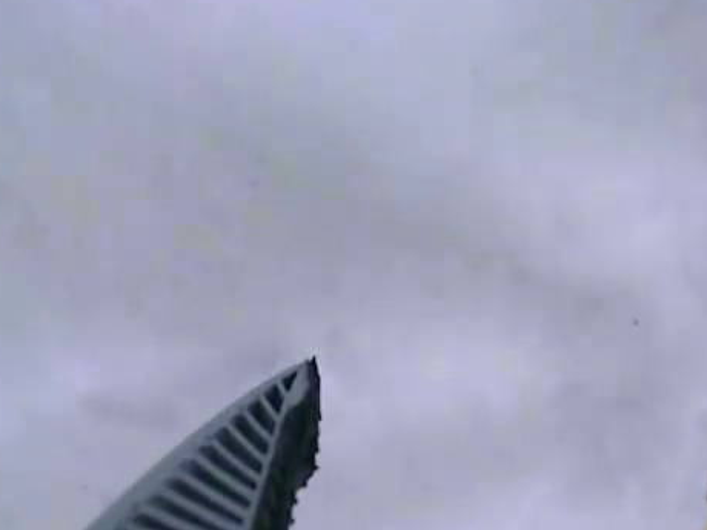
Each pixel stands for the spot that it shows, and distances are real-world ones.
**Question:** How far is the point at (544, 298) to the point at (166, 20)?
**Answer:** 82 millimetres.

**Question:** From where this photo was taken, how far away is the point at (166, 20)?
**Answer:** 118 millimetres.

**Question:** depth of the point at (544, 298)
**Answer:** 128 millimetres.

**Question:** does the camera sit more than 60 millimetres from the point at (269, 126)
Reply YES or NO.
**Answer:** YES.

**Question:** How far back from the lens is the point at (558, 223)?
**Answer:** 125 millimetres.

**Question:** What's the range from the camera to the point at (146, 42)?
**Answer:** 119 millimetres.

